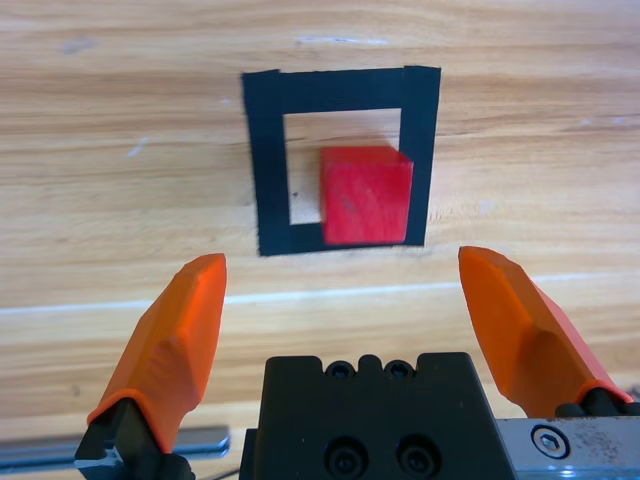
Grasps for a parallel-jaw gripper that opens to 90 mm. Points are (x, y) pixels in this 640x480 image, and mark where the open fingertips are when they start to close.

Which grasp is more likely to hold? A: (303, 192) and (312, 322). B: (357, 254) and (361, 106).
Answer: B

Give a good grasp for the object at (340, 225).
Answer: [[301, 187], [414, 185]]

